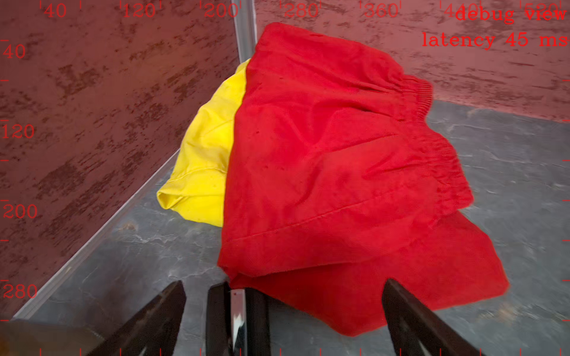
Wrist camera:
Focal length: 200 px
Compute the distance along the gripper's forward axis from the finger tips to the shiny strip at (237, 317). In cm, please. 3.0 cm
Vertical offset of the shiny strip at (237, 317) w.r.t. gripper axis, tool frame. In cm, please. down: 6.9 cm
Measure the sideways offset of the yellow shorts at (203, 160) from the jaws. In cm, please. left: 8.9 cm
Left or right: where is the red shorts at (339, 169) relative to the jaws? right
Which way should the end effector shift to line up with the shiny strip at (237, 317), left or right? left
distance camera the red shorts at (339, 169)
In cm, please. 18.1 cm
